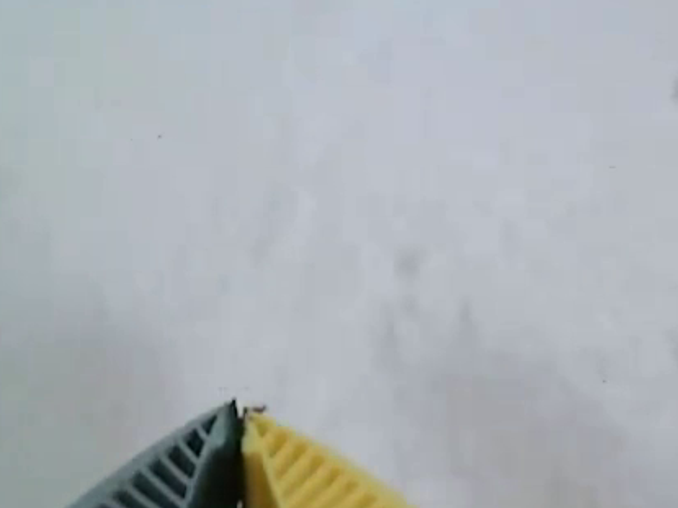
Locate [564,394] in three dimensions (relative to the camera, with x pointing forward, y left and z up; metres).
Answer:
(0.216, -0.065, -0.040)

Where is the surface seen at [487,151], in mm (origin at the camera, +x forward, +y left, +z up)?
(252, -50, 34)

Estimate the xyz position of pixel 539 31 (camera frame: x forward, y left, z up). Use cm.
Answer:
(27.7, -7.3, 8.1)

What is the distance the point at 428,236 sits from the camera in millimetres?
239

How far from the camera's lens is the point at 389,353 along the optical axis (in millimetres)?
221

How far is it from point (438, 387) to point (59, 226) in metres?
0.130

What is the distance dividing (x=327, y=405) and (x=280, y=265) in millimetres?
47

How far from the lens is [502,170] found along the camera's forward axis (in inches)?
9.81

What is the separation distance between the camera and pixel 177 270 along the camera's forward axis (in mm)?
229

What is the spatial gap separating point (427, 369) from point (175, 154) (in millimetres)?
110

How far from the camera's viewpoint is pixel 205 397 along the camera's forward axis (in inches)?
8.38

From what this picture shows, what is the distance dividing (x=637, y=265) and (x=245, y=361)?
0.125 m

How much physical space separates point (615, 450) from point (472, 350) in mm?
46

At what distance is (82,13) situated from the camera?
0.896 feet

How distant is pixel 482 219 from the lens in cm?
24.1

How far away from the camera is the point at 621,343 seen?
0.735ft

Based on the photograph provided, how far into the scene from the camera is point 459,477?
0.206 metres

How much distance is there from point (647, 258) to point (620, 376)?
0.041 meters
